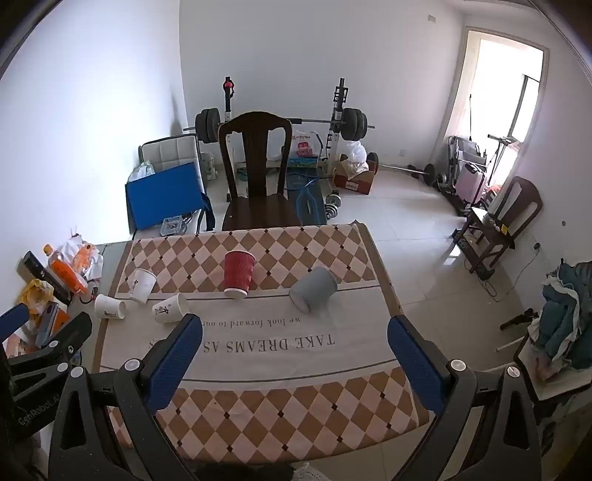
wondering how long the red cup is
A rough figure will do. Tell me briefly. 13 cm, roughly.
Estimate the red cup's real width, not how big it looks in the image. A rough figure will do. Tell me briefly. Just about 7 cm.
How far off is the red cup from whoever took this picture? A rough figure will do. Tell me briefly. Around 59 cm.
